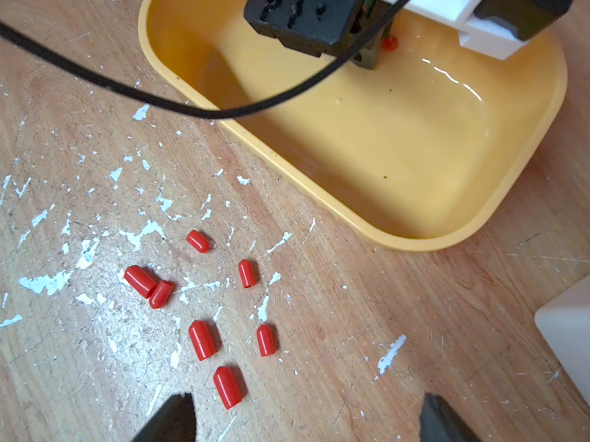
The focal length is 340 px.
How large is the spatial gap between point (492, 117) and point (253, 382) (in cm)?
24.6

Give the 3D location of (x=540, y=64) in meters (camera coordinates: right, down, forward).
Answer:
(0.156, -0.092, 0.205)

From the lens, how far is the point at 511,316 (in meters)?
0.215

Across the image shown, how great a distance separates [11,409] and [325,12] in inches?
12.11

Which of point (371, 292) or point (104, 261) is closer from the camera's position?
point (371, 292)

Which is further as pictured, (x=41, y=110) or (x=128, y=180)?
(x=41, y=110)

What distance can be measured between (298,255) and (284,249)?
1.2cm

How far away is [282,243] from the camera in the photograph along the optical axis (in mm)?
243

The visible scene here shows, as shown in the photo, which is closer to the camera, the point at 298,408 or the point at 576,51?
the point at 298,408

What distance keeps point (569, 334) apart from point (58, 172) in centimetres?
36.4

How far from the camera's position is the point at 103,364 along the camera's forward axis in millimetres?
235

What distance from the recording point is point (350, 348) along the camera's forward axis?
0.221 meters

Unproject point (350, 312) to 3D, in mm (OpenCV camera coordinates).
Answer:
(38, 58, 227)

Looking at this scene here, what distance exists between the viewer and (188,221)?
10.01 inches

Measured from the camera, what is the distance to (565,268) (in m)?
0.219

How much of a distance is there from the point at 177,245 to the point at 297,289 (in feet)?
0.306

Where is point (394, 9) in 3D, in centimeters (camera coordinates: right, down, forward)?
(4.8, -9.4, 16.0)

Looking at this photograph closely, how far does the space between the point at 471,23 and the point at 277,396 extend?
22.9cm

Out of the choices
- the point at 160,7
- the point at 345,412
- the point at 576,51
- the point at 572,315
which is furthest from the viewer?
the point at 576,51

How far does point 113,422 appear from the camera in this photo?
225 millimetres

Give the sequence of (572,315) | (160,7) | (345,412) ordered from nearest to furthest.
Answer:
(572,315)
(345,412)
(160,7)

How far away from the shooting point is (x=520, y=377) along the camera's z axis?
0.206 metres

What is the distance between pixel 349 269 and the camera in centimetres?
23.4
